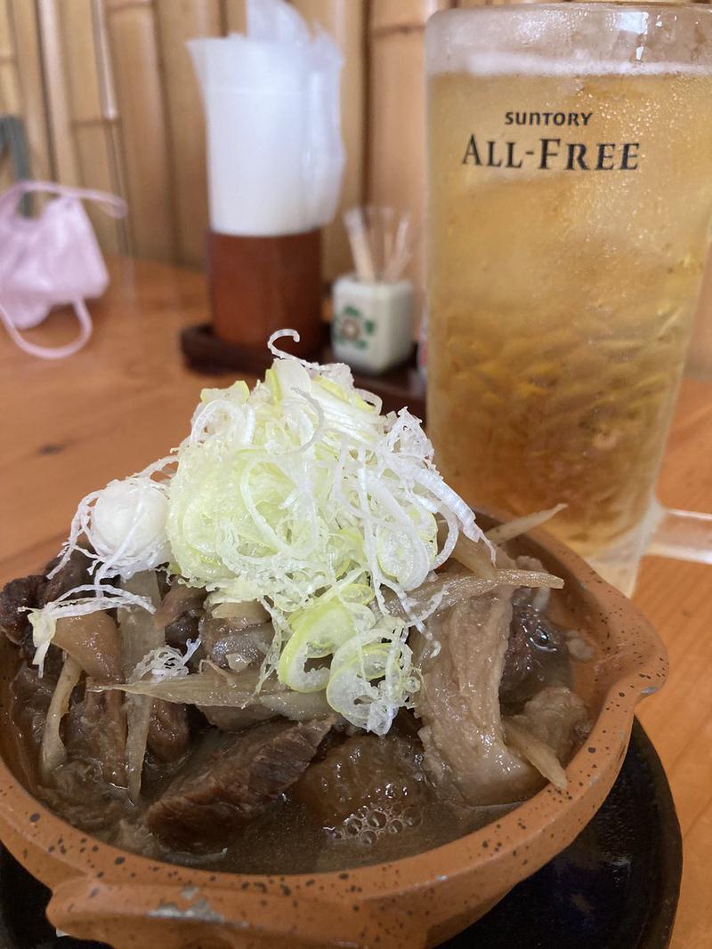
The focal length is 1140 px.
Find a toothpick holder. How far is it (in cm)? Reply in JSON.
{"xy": [372, 323], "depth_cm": 68.8}
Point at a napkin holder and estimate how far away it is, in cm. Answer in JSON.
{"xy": [266, 292], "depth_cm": 71.7}
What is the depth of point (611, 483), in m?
0.510
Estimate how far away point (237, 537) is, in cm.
40.7
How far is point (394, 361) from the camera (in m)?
0.704
